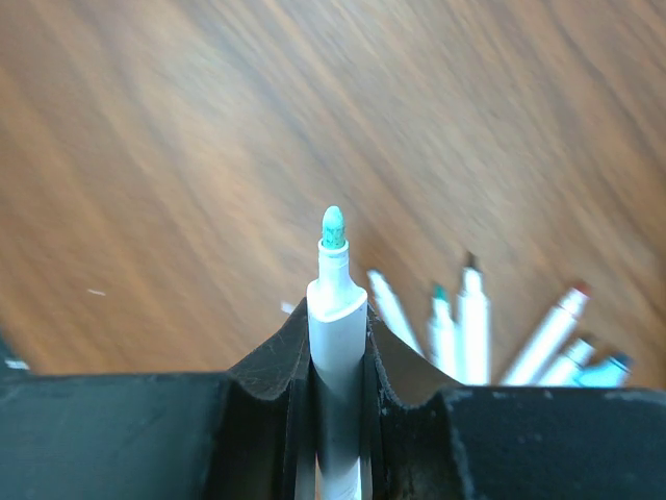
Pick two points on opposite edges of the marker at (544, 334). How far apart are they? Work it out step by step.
Real size: about 1.4 cm
Edges: (536, 329), (560, 345)
Apparent size = sqrt((560 - 536)^2 + (345 - 329)^2) = 29 px
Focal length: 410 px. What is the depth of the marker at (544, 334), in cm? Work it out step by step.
Depth = focal length * real size / apparent size = 410 * 1.4 / 29 = 19.8 cm
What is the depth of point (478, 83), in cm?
18.4
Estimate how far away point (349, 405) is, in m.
0.101
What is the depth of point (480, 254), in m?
0.198
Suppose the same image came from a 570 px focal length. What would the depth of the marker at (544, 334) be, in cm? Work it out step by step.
Depth = focal length * real size / apparent size = 570 * 1.4 / 29 = 27.5 cm
